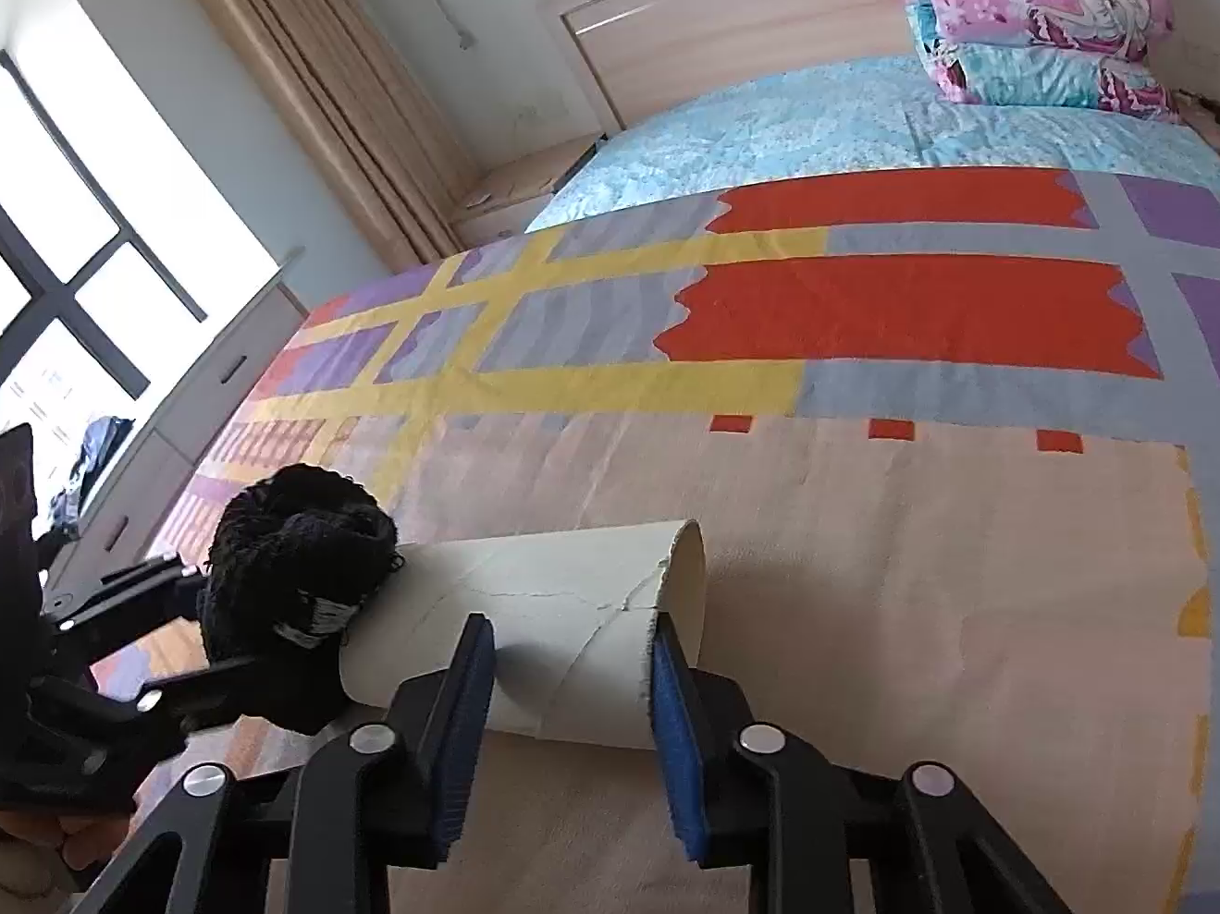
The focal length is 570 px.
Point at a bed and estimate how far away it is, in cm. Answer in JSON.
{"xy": [997, 588], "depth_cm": 10.3}
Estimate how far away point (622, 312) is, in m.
0.235
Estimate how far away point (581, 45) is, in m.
1.356
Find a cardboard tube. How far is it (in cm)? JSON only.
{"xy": [544, 625], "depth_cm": 11.9}
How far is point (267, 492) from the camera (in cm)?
17.2
